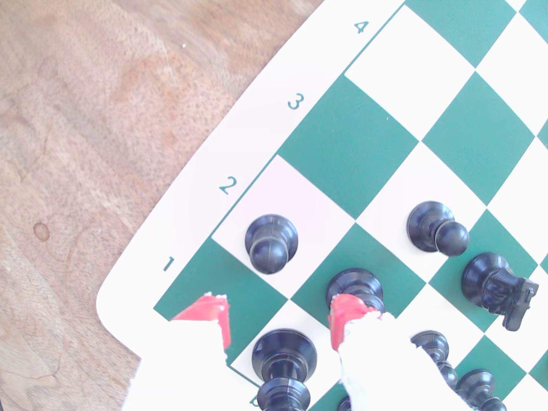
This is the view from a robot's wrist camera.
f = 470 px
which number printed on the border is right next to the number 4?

the number 3

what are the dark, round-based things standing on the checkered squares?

they're black chess pieces.

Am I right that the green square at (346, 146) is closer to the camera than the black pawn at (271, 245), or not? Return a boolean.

False

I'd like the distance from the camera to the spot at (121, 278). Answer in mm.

About 172 millimeters

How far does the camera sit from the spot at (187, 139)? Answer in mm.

About 166 millimeters

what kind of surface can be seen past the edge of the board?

a brown wooden surface

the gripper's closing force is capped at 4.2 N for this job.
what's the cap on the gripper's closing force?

the closing force is capped at 4.2 N.

